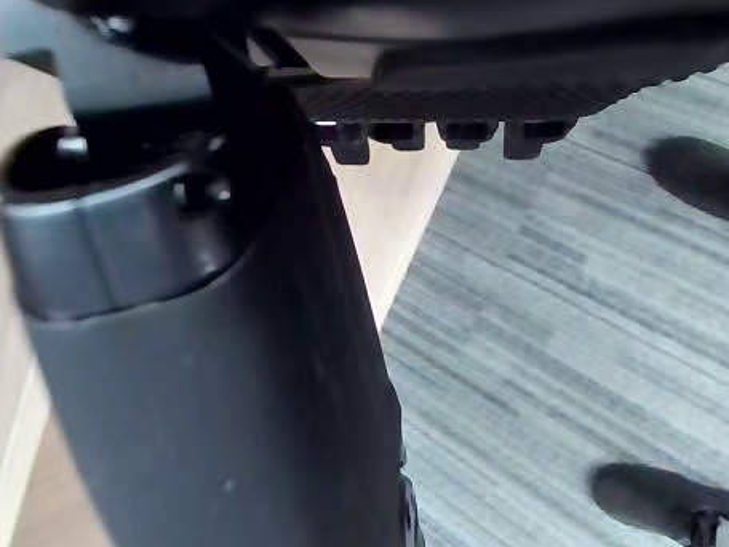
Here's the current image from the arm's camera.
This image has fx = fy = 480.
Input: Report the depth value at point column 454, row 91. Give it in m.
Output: 0.073 metres
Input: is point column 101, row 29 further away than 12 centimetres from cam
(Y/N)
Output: N
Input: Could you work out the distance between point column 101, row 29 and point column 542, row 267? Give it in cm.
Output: 63.3 centimetres
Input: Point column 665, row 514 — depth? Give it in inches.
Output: 21.7 inches
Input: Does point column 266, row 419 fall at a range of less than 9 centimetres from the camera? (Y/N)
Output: Y
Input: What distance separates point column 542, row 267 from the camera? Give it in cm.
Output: 62.5 centimetres
